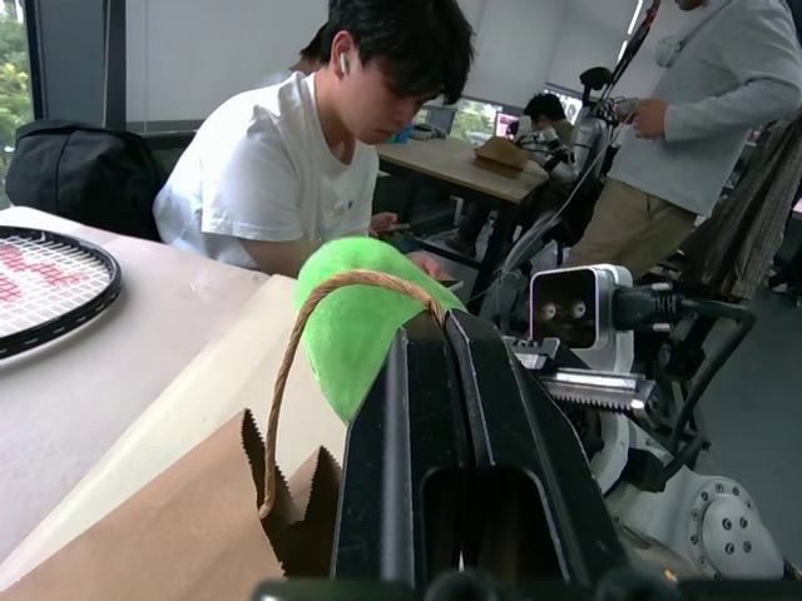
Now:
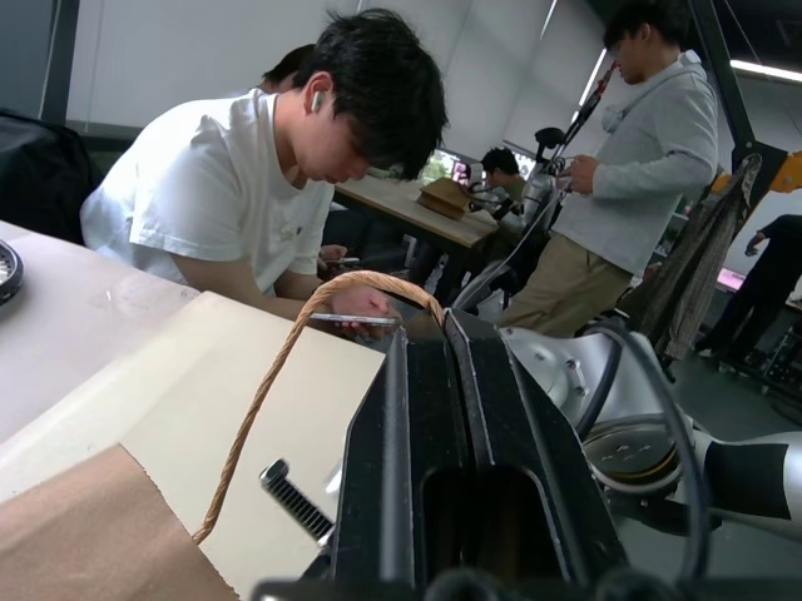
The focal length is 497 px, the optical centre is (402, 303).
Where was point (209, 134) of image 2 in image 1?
[263, 123]
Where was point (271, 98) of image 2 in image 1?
[310, 78]
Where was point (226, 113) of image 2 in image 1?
[274, 100]
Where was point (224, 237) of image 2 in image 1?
[285, 220]
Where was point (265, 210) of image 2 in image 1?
[318, 190]
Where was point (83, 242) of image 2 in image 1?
[159, 237]
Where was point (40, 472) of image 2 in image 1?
[169, 441]
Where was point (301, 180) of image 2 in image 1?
[348, 156]
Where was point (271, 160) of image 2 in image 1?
[318, 140]
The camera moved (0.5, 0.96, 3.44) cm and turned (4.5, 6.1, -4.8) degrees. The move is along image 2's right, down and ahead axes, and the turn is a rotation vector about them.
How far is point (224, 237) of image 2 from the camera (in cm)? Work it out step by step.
Same point in image 1: (285, 220)
Lens distortion: small
Corrected for the turn = (285, 220) rotated by (-4.5, -6.1, 4.8) degrees = (235, 246)
Parallax in x = 235 - 224 = 11 px
Pixels from centre = 235 - 402 = -167 px
Depth = (focal length * move right - pixels from centre * move ahead) / parallax = (497 * 0.5 - (-167) * 3.44) / 11 = (248.5 - (-574.48)) / 11 = 822.98 / 11 = 74.8 cm
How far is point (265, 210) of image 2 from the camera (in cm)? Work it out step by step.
Same point in image 1: (318, 190)
Lens distortion: small
Corrected for the turn = (318, 190) rotated by (-4.5, -6.1, 4.8) degrees = (272, 219)
Parallax in y = 219 - 210 = 9 px, too small to triangulate
Depth by eye: about 82.5 cm
